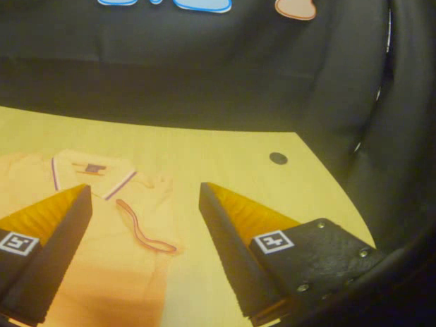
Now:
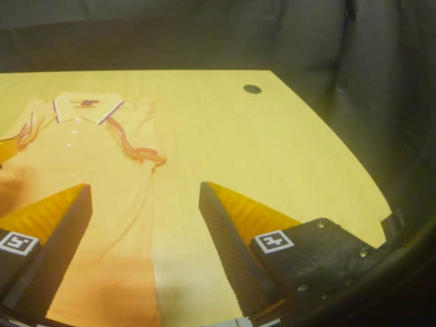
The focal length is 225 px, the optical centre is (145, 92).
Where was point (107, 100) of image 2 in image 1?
[116, 165]
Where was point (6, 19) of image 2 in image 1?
[7, 45]
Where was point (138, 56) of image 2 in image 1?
[155, 108]
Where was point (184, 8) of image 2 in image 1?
[216, 58]
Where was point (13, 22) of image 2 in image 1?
[15, 50]
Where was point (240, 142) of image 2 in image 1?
hidden
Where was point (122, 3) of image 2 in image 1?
[144, 45]
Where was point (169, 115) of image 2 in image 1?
[188, 195]
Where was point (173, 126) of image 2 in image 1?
[191, 210]
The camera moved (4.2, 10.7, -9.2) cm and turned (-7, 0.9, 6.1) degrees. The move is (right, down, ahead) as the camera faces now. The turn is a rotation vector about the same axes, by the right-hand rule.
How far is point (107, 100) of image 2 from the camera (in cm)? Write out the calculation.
Match in image 1: (116, 165)
Lens distortion: too large to triangulate
Depth by eye ≈ 55.4 cm
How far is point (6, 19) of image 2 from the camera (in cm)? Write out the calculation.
Match in image 1: (7, 45)
Lens distortion: too large to triangulate
Depth by eye ≈ 65.4 cm
